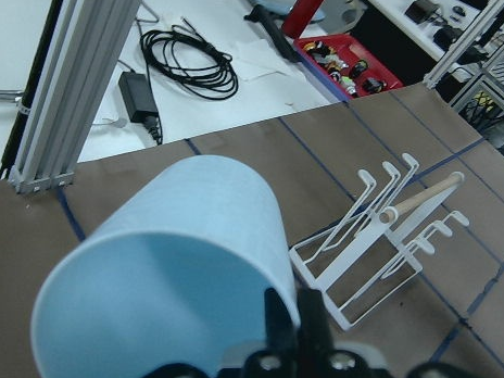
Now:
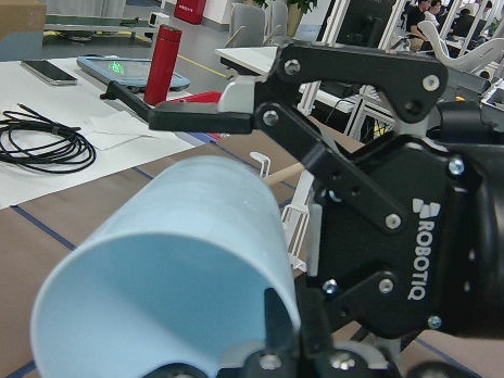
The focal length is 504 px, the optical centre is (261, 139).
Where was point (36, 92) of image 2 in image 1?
[190, 0]
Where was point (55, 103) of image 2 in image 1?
[207, 17]
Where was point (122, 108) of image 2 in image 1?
[262, 35]
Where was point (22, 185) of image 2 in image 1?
[178, 104]
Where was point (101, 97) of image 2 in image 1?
[245, 17]
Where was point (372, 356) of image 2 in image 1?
on the gripper
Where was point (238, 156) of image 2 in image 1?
[366, 123]
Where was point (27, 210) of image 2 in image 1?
[198, 146]
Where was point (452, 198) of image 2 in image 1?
out of view
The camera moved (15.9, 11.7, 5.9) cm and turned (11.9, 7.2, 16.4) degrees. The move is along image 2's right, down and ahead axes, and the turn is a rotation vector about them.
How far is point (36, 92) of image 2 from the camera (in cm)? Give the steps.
In image 1: (190, 0)
Lens distortion: small
Corrected for the turn = (190, 0) rotated by (-11.9, -7.2, -16.4) degrees = (106, 139)
Shift in x = 106 − 36 = 70 px
Pixels from centre = 106 − 261 = -155 px
Depth = (focal length × move right − pixels from centre × move ahead) / shift = (504 × 15.9 − (-155) × 5.9) / 70 = (8013.6 − (-914.5)) / 70 = 8928.1 / 70 = 127.5 cm
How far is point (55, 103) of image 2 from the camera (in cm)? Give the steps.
In image 1: (207, 17)
Lens distortion: small
Corrected for the turn = (207, 17) rotated by (-11.9, -7.2, -16.4) degrees = (127, 150)
Shift in x = 127 − 55 = 72 px
Pixels from centre = 127 − 261 = -134 px
Depth = (focal length × move right − pixels from centre × move ahead) / shift = (504 × 15.9 − (-134) × 5.9) / 72 = (8013.6 − (-790.6)) / 72 = 8804.2 / 72 = 122.3 cm
